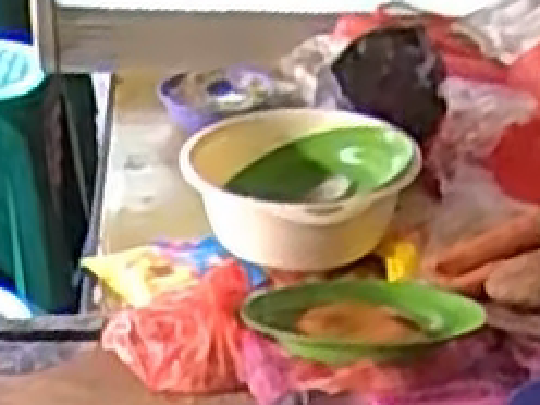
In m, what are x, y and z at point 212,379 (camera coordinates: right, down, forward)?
(-0.052, 0.160, 1.275)

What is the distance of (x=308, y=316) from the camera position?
4.327 ft

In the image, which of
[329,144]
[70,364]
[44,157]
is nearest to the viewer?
[70,364]

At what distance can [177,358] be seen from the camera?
1.287 metres

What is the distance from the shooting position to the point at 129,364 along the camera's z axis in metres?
1.317

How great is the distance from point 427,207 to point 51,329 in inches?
18.03

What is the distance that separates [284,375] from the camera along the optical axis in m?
1.252

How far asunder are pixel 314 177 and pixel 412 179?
0.160 metres

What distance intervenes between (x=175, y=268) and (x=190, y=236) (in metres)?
0.087

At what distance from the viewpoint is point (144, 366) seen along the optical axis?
1.306 meters

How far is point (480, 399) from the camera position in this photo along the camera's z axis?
3.931 feet

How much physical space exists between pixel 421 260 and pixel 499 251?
9.0 centimetres

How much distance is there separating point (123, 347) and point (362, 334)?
0.745 ft

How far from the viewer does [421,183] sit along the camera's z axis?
62.55 inches

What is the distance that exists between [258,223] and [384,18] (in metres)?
0.481

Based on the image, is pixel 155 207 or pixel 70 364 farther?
pixel 155 207

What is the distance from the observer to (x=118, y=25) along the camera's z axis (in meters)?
2.154

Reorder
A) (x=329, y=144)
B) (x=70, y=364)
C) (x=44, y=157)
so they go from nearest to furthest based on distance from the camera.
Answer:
(x=70, y=364) < (x=329, y=144) < (x=44, y=157)

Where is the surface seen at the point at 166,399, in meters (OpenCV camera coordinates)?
(-0.093, 0.177, 1.270)

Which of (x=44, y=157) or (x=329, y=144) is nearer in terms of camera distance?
(x=329, y=144)

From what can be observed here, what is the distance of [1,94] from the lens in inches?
87.44

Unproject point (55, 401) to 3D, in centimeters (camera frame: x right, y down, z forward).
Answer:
(-19.6, 18.2, 128.9)
